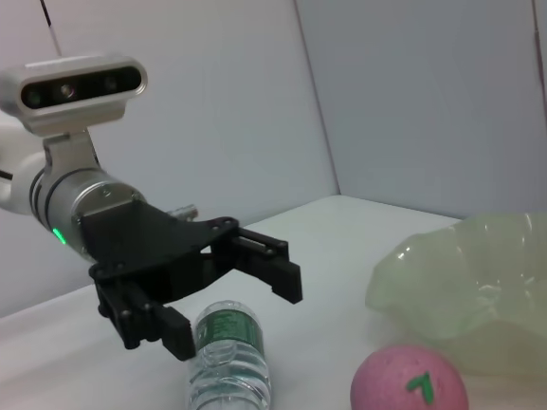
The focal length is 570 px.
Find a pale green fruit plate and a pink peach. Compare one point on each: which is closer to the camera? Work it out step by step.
Pale green fruit plate: pixel (471, 288), depth ~ 50.1 cm
Pink peach: pixel (409, 394), depth ~ 32.4 cm
Depths: 32.4 < 50.1
Closer: pink peach
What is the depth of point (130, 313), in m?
0.269
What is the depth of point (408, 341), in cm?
46.6
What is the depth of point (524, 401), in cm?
36.5
